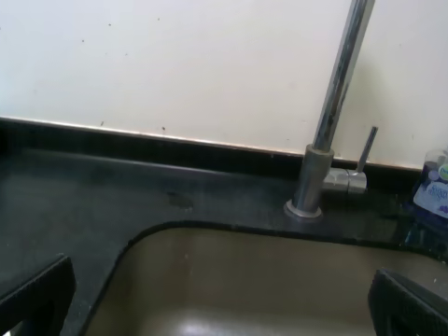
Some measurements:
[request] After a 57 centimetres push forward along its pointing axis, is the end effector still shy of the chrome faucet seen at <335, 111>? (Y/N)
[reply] N
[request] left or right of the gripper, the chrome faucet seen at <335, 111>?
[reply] right
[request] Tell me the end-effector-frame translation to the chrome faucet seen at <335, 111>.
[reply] right 13.3 centimetres; down 3.9 centimetres; forward 29.2 centimetres
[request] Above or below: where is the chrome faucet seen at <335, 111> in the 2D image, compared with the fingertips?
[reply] above
